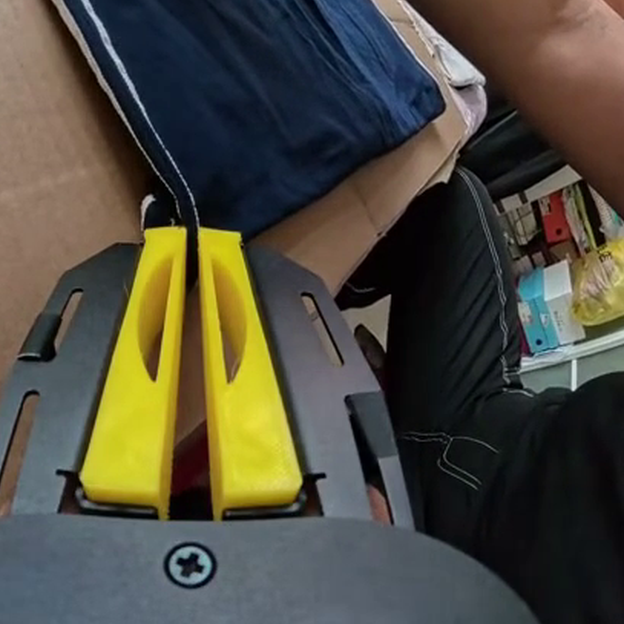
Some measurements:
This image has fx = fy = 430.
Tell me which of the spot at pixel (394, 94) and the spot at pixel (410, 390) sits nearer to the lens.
the spot at pixel (394, 94)

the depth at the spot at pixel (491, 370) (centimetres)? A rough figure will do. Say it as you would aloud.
seventy-two centimetres

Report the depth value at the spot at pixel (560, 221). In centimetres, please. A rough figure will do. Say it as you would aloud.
two hundred seventy-seven centimetres

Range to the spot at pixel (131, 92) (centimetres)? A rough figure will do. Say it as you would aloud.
twenty-two centimetres

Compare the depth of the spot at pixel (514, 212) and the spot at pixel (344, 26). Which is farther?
the spot at pixel (514, 212)

